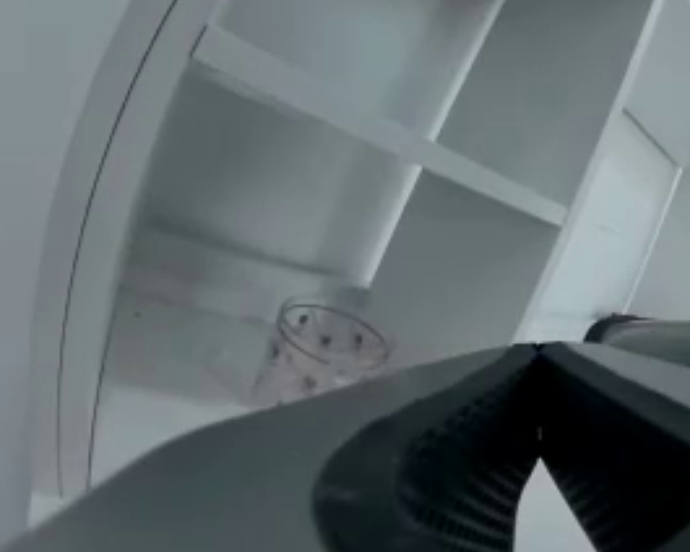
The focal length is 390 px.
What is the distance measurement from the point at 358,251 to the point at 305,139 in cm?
14.7

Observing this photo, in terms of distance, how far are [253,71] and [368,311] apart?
363mm

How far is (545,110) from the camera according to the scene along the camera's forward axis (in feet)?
0.953

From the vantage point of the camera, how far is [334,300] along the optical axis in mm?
500

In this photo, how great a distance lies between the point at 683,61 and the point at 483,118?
275mm

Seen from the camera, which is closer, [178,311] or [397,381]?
[397,381]

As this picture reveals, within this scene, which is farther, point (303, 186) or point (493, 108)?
point (303, 186)

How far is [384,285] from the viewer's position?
0.474 metres

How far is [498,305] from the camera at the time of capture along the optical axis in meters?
0.312

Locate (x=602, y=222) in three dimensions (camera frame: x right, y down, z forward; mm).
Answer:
(484, -82, 648)

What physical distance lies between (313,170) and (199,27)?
29.8 centimetres

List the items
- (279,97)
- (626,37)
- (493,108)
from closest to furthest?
(279,97) < (626,37) < (493,108)

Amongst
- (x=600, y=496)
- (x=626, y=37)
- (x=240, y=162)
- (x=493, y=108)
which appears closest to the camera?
(x=600, y=496)

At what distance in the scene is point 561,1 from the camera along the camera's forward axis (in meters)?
0.287

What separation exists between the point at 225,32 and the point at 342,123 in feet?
0.212

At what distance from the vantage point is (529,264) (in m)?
0.287

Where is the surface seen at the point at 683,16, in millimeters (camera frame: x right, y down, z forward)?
(315, -248, 228)

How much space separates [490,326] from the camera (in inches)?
12.45

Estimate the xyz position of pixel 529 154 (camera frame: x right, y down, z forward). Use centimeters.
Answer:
(15.2, -10.0, 30.0)

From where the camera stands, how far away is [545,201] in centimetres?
24.8

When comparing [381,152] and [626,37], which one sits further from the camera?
[381,152]

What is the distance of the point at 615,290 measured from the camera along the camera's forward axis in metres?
0.756

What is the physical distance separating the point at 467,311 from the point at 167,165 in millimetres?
311
